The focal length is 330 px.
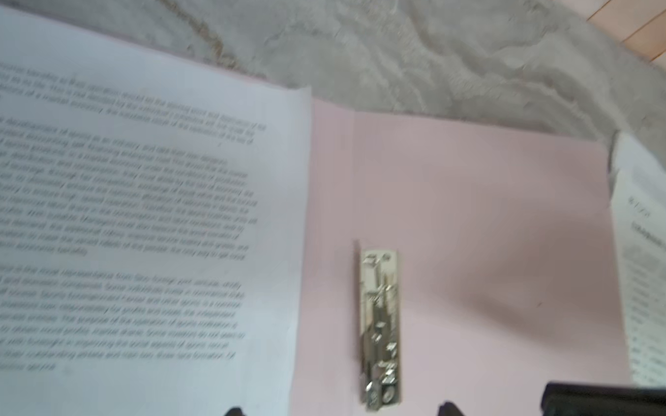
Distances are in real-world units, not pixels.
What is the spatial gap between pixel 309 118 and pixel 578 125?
12.36 inches

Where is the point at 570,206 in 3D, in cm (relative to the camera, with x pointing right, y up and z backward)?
(24.0, 0.0, -32.7)

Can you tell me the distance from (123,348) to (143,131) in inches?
4.67

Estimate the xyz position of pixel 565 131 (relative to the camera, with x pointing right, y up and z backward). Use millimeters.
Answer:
(250, 75, -355)

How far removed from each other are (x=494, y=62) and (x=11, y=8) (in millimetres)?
374

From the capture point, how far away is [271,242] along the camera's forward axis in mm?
214

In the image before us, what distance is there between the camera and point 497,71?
1.114 ft

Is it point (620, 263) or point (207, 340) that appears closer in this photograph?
point (207, 340)

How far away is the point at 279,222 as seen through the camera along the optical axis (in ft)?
0.72

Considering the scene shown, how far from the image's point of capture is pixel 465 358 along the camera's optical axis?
24.0 centimetres

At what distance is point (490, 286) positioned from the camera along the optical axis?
26.4cm

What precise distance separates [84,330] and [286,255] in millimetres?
113

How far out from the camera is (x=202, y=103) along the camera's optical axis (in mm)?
225

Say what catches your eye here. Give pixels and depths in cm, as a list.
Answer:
- folder (491, 236): 27.9 cm

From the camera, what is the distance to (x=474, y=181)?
0.948 feet

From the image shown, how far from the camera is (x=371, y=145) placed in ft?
0.86

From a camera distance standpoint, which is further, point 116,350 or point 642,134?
point 642,134

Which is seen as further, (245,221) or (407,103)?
(407,103)
